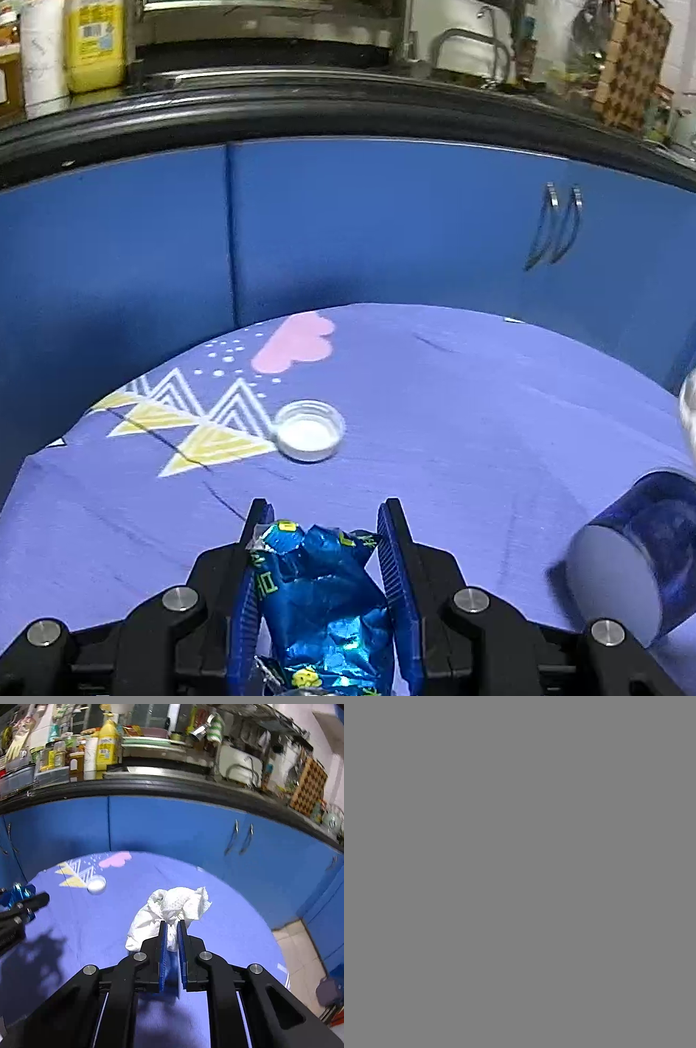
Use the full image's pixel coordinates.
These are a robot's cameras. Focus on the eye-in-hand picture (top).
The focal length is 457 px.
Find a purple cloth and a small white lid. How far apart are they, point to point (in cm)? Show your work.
Purple cloth: at (475, 406), depth: about 30.5 cm
Small white lid: at (309, 433), depth: about 26.5 cm
Gap in the image plane: about 11.4 cm
Depth gap = 30.5 - 26.5 = 4.0 cm
Total distance = sqrt(gap in the image plane^2 + depth gap^2) = sqrt(11.4^2 + 4.0^2) = 12.1 cm
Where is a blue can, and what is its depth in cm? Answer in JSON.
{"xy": [651, 560], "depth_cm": 13.9}
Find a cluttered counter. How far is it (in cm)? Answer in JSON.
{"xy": [253, 92], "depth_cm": 26.9}
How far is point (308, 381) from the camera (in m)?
0.309
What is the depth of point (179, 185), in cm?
28.4
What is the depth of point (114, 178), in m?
0.259
